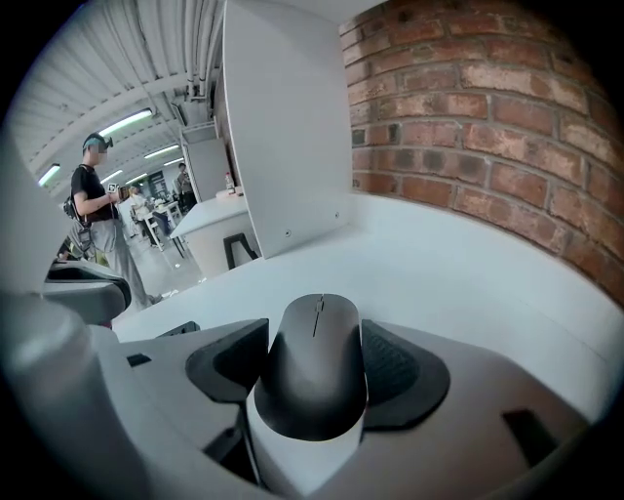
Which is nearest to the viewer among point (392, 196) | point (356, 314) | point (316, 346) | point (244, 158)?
point (316, 346)

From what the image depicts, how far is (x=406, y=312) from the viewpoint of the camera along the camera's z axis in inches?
5.78

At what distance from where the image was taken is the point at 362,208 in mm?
321

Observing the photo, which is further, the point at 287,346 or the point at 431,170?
the point at 431,170

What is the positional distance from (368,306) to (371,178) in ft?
1.07

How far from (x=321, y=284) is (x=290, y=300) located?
0.160 feet

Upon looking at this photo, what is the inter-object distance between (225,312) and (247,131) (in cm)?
25.5

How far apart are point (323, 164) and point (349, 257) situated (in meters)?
0.18

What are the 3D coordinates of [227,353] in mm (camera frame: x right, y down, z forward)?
(-38, 46, 51)

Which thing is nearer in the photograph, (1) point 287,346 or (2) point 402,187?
(1) point 287,346

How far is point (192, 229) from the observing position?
60.6 cm

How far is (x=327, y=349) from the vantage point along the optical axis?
7.6 centimetres

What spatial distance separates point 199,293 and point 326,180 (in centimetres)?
31.2

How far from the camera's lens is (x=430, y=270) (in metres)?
0.20

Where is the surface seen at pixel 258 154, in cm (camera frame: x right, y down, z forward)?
(-8.2, -14.0, 19.2)

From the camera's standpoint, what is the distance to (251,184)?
8.02 inches

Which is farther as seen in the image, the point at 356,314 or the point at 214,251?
the point at 214,251

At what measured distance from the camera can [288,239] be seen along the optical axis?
28.2 cm

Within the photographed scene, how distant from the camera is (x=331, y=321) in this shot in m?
0.09

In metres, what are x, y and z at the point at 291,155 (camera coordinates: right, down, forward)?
(-0.038, -0.154, 0.220)

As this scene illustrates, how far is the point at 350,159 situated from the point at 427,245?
23.9 cm

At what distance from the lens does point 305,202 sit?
0.897 ft

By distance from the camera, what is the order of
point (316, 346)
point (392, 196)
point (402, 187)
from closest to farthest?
point (316, 346), point (402, 187), point (392, 196)
